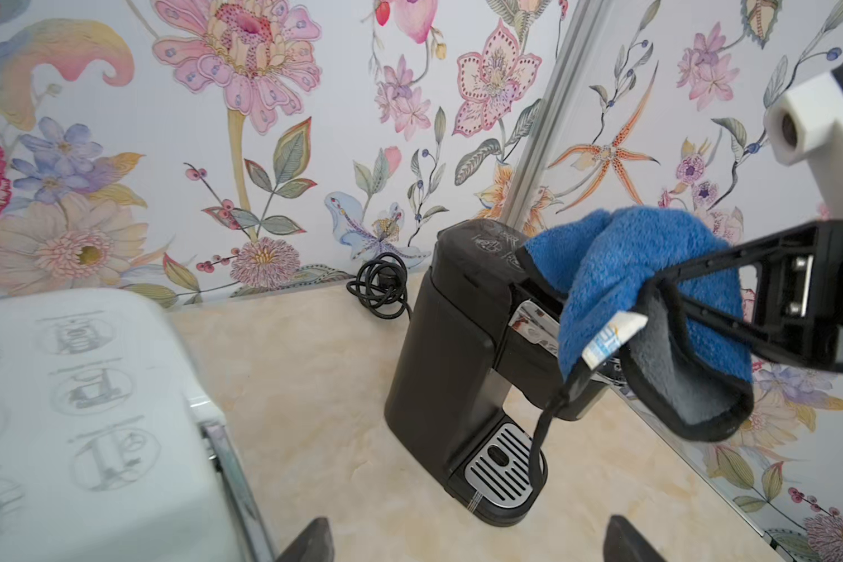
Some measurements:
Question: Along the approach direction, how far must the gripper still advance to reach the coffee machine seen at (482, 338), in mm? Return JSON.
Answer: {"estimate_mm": 214}

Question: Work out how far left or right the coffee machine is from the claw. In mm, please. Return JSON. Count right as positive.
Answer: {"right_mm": 9}

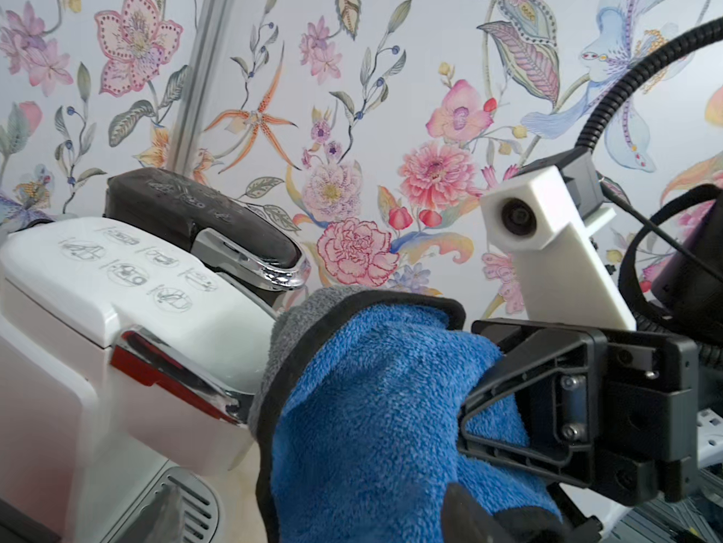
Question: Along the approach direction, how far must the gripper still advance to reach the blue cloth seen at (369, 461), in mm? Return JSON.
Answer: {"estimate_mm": 28}

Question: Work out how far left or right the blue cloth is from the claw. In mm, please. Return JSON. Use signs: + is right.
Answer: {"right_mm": 19}

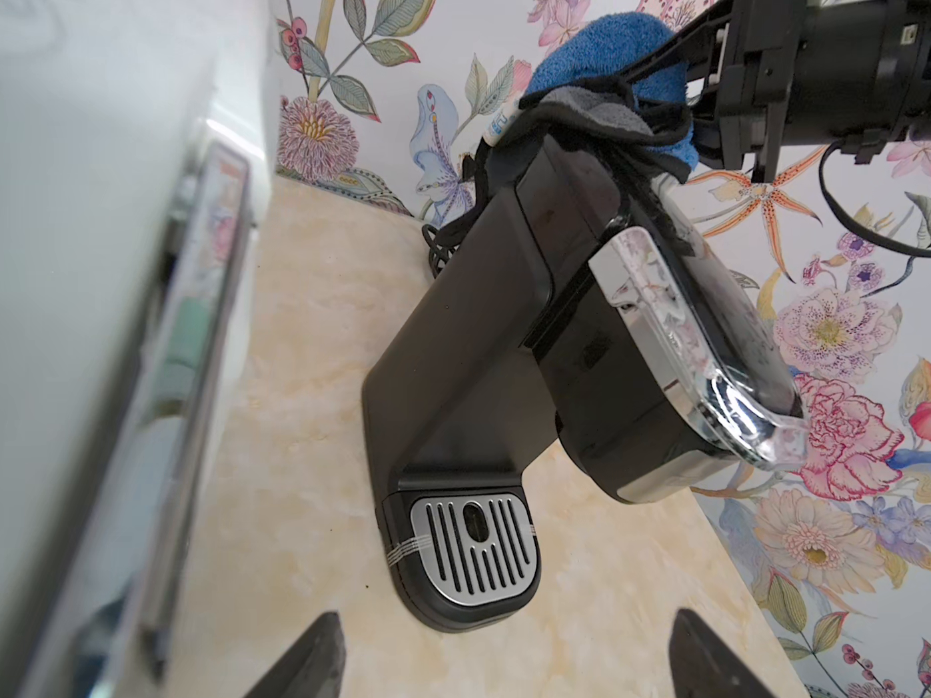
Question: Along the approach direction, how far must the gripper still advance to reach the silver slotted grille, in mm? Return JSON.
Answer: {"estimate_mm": 151}

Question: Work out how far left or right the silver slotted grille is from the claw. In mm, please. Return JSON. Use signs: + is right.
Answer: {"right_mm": -21}

